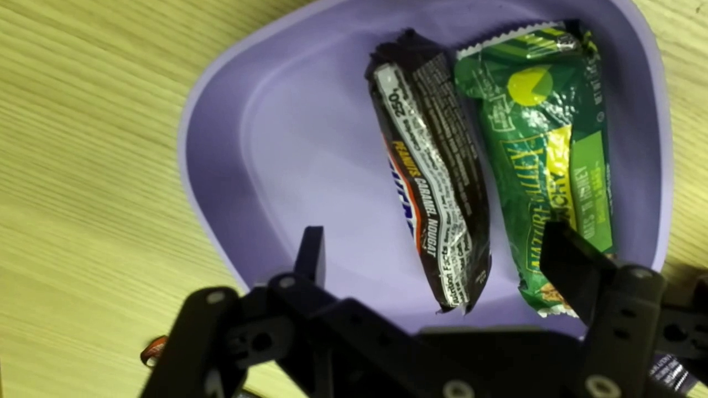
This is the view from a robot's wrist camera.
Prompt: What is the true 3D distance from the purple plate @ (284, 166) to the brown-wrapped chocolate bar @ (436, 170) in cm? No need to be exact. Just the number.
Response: 8

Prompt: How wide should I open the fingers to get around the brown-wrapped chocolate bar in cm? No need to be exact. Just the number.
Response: 4

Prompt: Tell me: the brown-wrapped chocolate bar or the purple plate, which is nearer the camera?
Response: brown-wrapped chocolate bar

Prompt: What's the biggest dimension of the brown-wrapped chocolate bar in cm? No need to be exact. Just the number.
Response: 12

